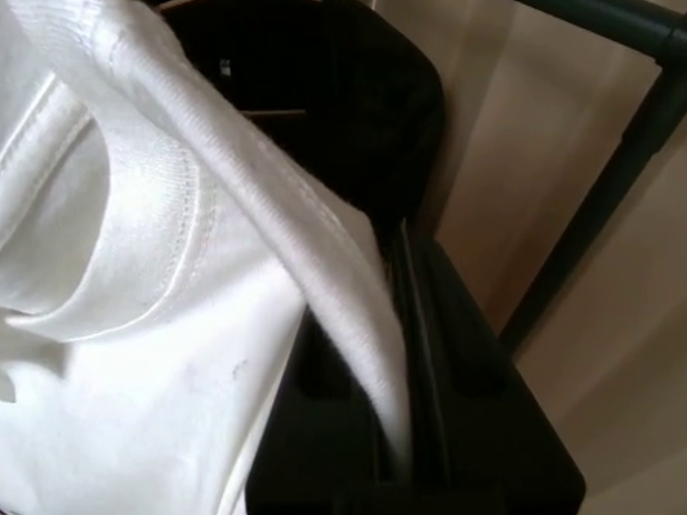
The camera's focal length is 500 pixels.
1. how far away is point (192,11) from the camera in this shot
Approximately 450 millimeters
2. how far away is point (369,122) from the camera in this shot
Approximately 530 millimeters
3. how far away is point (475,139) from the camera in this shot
Approximately 652 millimeters
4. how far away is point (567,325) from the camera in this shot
Approximately 688 millimeters
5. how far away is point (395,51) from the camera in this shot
Approximately 494 millimeters
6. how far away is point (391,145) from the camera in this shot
Approximately 540 millimeters
